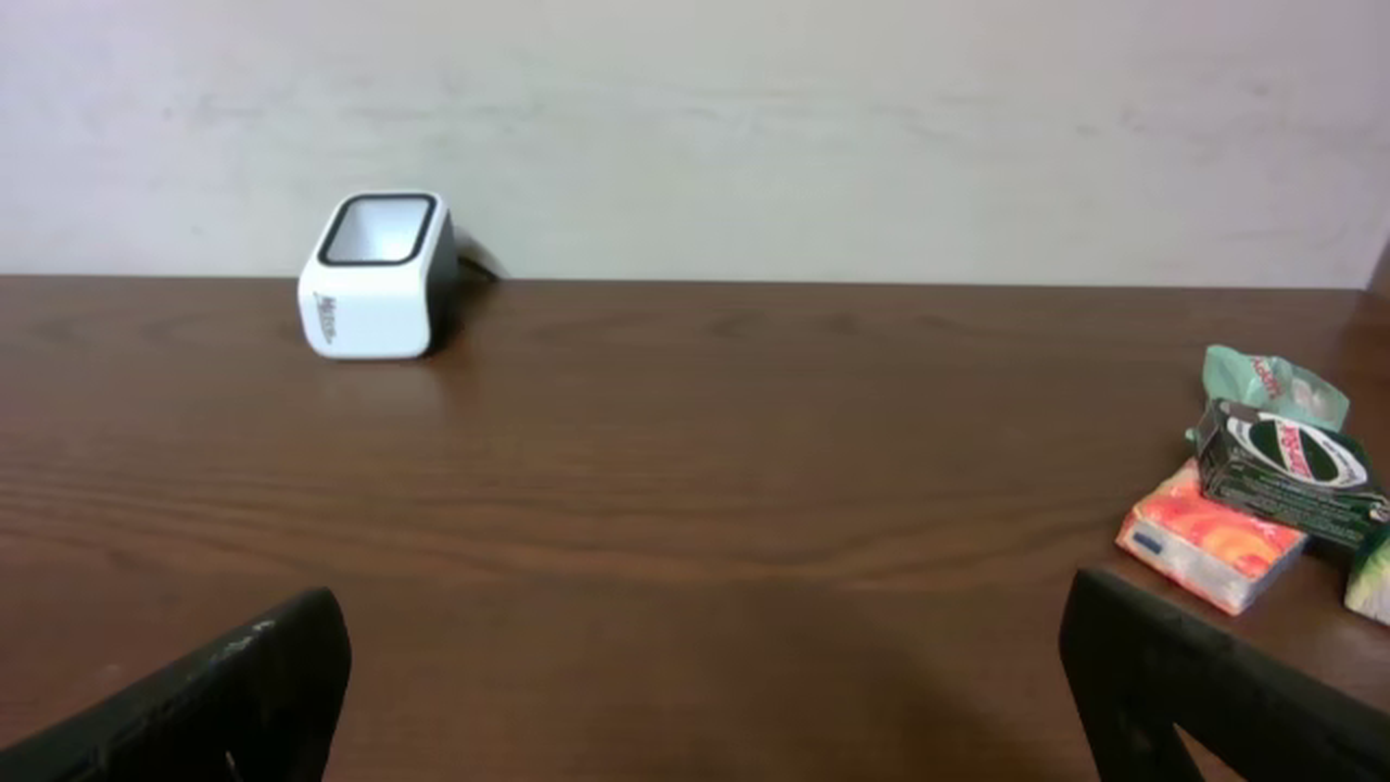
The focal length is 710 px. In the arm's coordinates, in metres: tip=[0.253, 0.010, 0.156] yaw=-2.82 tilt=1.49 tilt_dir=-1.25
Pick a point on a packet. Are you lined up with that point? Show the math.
Packet: at (1219, 550)
Going straight down, the gripper lands: below the picture
Offset right in the picture ≈ 0.225 m
Offset up in the picture ≈ 0.163 m
Picture right, in the arm's axes = (cos(yaw), sin(yaw)) = (cos(-2.82), sin(-2.82)) = (-0.949, -0.316)
Picture up, in the arm's axes = (-sin(yaw), cos(yaw)) = (0.316, -0.949)
Move = offset right × picture right + offset up × picture up = 0.225 × (-0.949, -0.316) + 0.163 × (0.316, -0.949) = (-0.162, -0.226) m
Target = tip + move = (0.253, 0.010) + (-0.162, -0.226) = (0.091, -0.216) m
Distance to move = √((-0.162)² + (-0.226)²) = 0.278 m
Lined up (within 0.02 m)? 0.278 ≥ 0.02, so no
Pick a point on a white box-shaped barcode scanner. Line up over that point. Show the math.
White box-shaped barcode scanner: at (378, 281)
Going straight down, the gripper lands: below the picture
Offset right in the picture ≈ -0.209 m
Offset up in the picture ≈ 0.373 m
Picture right, in the arm's axes = (cos(yaw), sin(yaw)) = (cos(-2.82), sin(-2.82)) = (-0.949, -0.316)
Picture up, in the arm's axes = (-sin(yaw), cos(yaw)) = (0.316, -0.949)
Move = offset right × picture right + offset up × picture up = -0.209 × (-0.949, -0.316) + 0.373 × (0.316, -0.949) = (0.316, -0.288) m
Target = tip + move = (0.253, 0.010) + (0.316, -0.288) = (0.569, -0.278) m
Distance to move = √(0.316² + (-0.288)²) = 0.428 m
Lined up before moving (within 0.02 m)? 0.428 ≥ 0.02, so no
